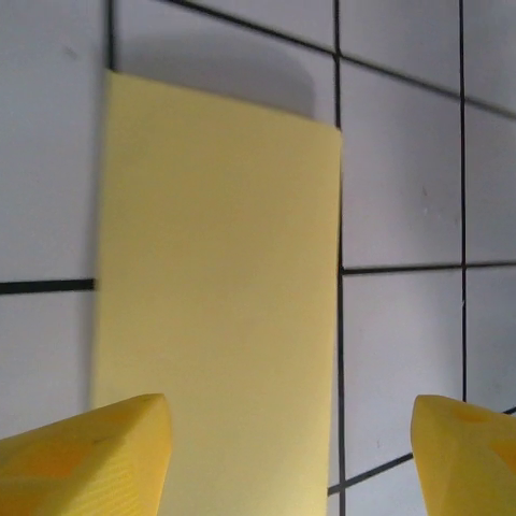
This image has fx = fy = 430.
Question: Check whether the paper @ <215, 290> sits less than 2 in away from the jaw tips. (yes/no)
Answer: no

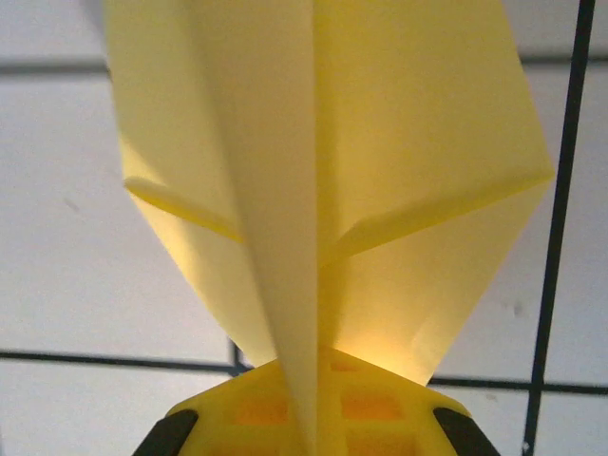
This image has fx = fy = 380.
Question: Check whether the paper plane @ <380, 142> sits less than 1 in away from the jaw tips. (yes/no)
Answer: no

